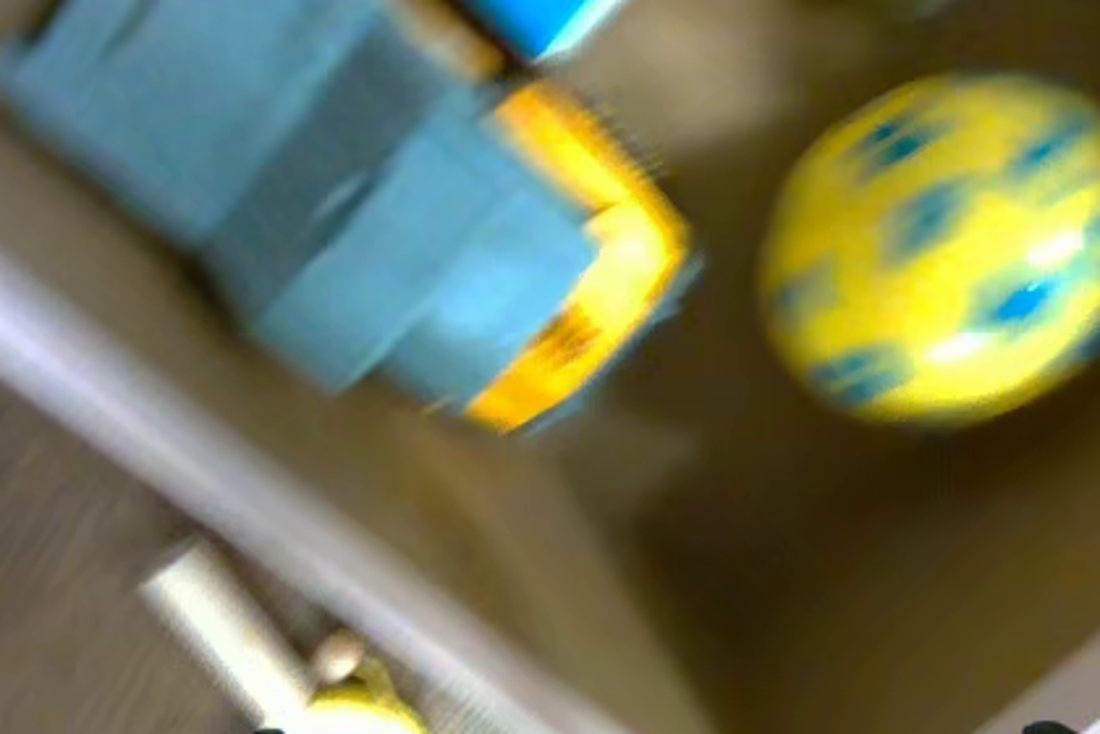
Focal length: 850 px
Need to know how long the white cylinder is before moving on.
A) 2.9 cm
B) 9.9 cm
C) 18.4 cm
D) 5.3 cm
D
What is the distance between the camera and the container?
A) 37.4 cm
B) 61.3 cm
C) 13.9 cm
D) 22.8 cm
D
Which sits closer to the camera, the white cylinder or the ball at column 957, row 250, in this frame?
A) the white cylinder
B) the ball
B
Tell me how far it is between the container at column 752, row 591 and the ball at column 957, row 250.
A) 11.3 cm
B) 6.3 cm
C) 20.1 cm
A
